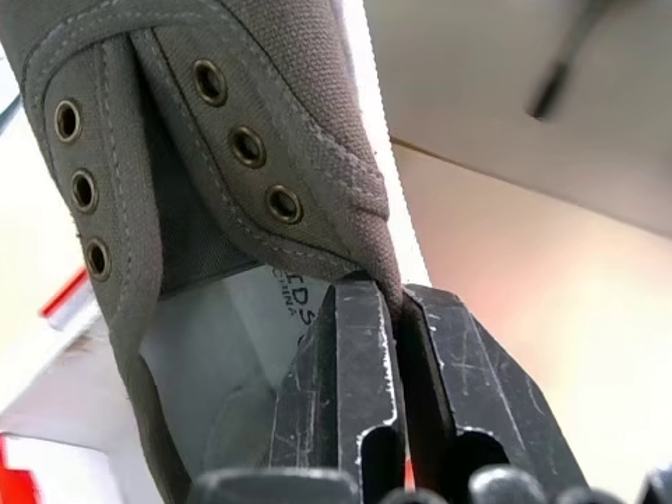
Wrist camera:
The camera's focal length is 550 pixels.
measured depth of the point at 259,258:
4.3 in.
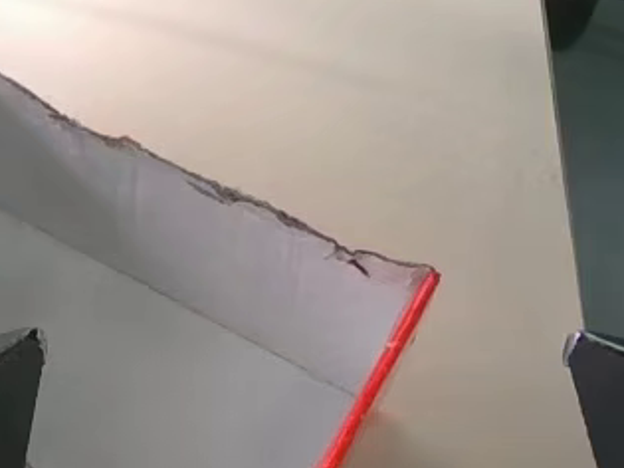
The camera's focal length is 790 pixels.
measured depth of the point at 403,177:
14.9 in.
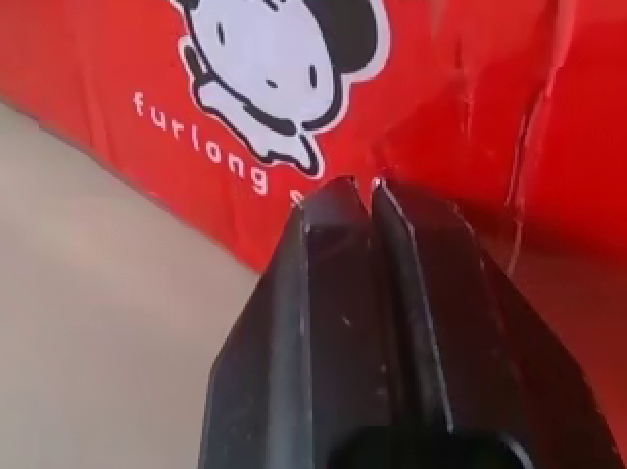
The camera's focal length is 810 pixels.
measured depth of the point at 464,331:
2.7 in.
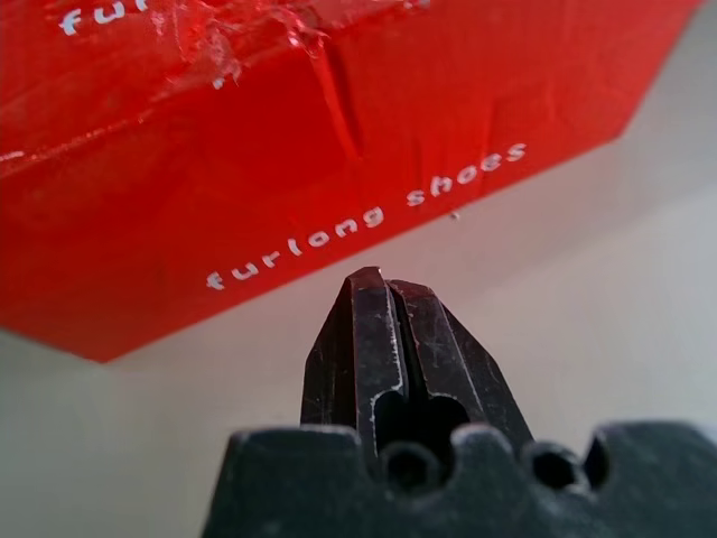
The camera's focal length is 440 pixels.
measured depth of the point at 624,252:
6.0 in.
